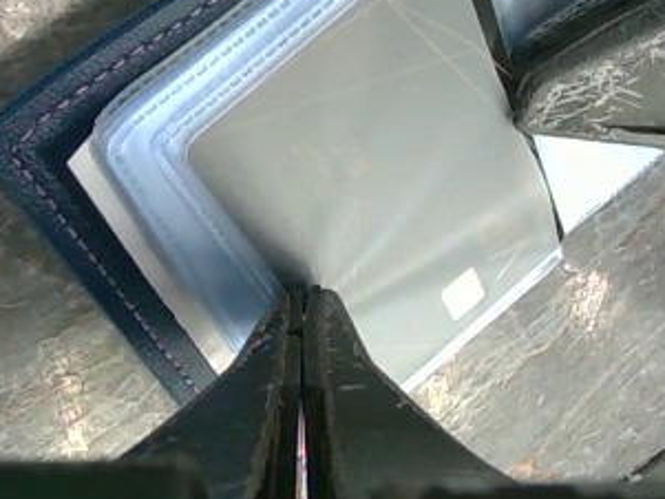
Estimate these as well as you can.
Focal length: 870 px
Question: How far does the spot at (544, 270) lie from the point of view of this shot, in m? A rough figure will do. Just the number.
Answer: 0.19

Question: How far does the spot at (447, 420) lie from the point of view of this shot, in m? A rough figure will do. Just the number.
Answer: 0.21

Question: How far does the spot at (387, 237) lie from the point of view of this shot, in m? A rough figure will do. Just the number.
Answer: 0.15

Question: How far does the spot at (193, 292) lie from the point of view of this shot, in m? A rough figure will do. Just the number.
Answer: 0.14

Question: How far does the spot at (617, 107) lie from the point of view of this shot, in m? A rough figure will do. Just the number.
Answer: 0.15

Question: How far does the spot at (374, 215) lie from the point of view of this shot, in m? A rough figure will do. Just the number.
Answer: 0.15

